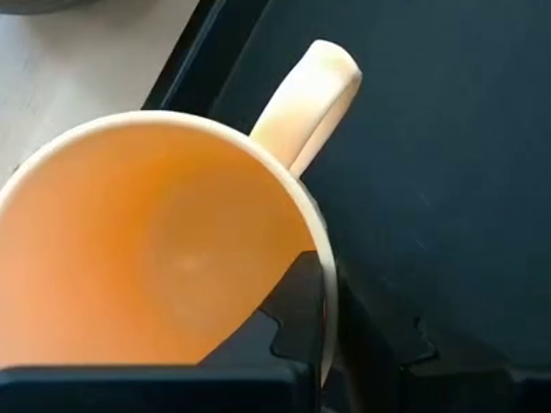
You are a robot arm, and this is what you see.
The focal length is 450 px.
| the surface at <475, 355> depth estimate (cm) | 6.0 |
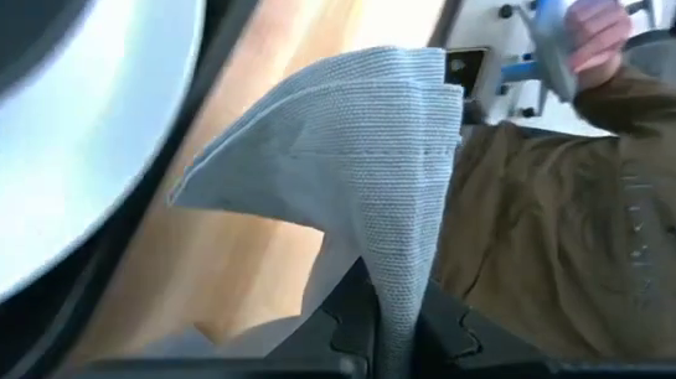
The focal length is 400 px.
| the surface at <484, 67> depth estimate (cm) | 27.6 |
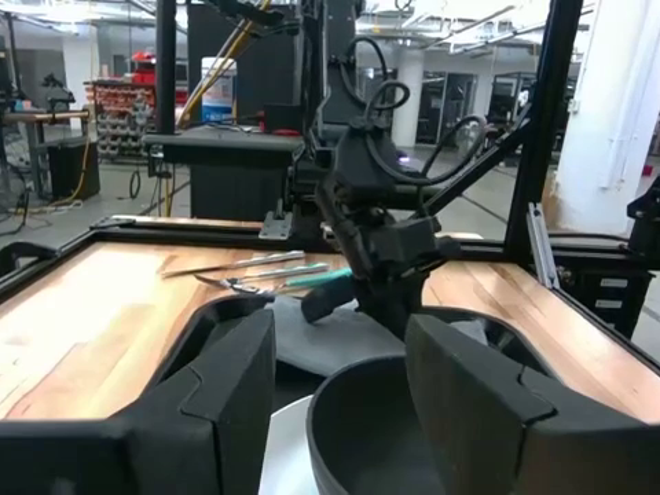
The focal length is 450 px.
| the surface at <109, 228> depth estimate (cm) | 77.4 |
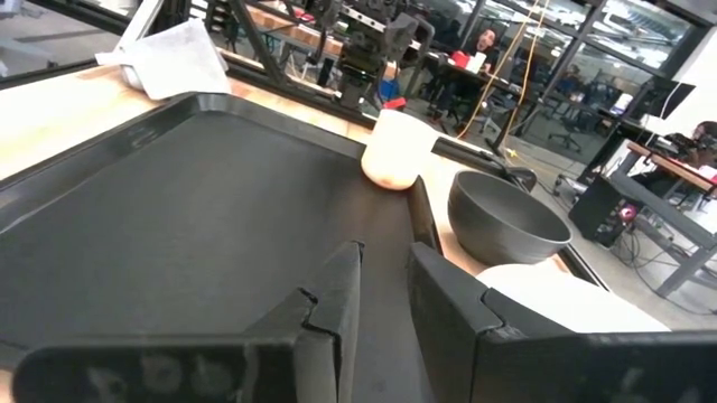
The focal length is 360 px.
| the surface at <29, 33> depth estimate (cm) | 272.0 |
